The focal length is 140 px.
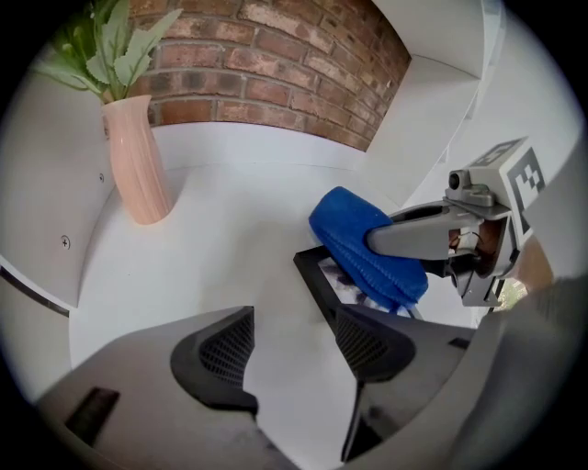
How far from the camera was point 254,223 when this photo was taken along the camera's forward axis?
16.4cm

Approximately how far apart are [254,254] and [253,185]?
0.131m

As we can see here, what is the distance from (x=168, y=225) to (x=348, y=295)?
0.678 ft

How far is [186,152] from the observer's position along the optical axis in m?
0.188

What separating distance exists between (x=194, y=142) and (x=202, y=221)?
16.7 centimetres

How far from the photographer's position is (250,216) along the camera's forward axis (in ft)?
0.557

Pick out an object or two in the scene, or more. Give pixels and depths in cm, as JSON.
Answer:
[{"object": "cloth", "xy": [360, 244], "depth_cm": 13.0}]

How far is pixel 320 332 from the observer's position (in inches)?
4.13

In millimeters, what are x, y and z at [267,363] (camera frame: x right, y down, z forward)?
(-19, 94, 80)

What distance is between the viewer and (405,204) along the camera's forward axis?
0.376m

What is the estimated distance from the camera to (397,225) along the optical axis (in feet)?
0.340

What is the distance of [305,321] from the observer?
109 millimetres

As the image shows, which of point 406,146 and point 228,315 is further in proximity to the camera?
point 406,146

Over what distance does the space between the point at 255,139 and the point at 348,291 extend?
0.306 m

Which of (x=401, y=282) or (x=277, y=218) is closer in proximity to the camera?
(x=401, y=282)

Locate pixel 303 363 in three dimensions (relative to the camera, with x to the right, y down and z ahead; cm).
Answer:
(0.7, 10.1, 8.5)

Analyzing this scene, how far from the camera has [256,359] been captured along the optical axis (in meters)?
0.080

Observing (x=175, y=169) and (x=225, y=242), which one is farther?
(x=175, y=169)
